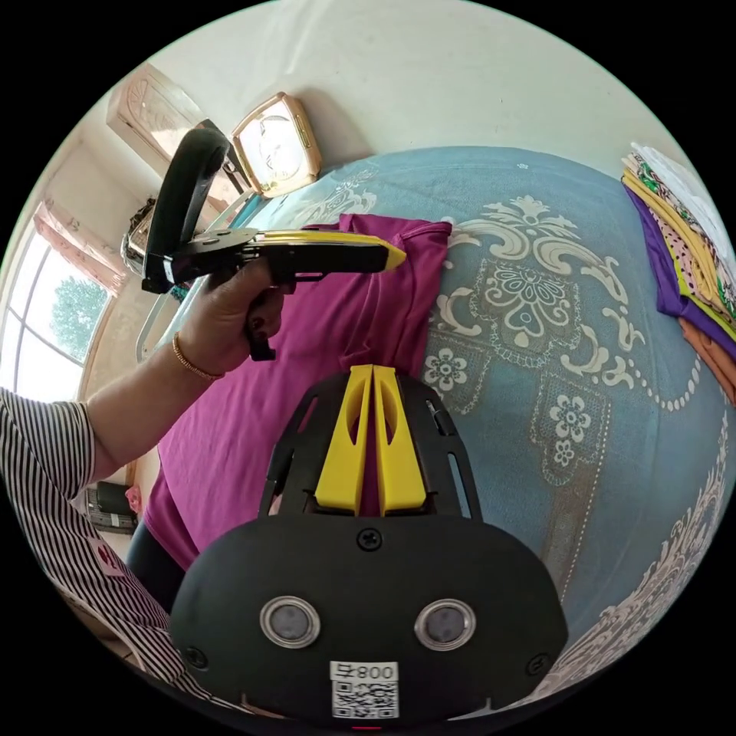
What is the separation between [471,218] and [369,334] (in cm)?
19.0

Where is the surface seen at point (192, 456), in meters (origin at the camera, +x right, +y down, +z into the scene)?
(-0.260, 0.120, 0.238)

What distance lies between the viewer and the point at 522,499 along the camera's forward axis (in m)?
0.10

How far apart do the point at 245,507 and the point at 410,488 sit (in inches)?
8.15

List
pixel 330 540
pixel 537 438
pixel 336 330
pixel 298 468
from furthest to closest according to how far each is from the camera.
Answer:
pixel 336 330
pixel 537 438
pixel 298 468
pixel 330 540

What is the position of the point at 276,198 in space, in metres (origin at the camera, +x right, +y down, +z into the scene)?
(-0.310, -0.585, 0.533)

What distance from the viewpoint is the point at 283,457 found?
0.230 feet

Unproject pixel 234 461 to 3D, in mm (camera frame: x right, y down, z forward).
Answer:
(-150, 97, 202)

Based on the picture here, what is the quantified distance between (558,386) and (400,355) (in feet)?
0.40

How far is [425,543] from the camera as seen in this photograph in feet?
0.14

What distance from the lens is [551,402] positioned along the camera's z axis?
114mm

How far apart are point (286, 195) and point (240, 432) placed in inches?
27.41

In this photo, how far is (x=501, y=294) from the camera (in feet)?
0.51

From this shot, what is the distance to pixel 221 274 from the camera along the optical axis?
0.387 ft

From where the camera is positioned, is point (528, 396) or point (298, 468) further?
point (528, 396)

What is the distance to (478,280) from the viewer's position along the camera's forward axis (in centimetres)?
16.8

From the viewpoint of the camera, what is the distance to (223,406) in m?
0.24

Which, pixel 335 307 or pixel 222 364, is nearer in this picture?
pixel 222 364

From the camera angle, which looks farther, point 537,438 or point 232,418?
point 232,418

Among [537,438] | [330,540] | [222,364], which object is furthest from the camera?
[222,364]

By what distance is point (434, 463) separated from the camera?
6.9 cm

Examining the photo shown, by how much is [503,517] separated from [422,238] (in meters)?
0.25

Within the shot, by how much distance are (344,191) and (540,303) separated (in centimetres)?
41.7
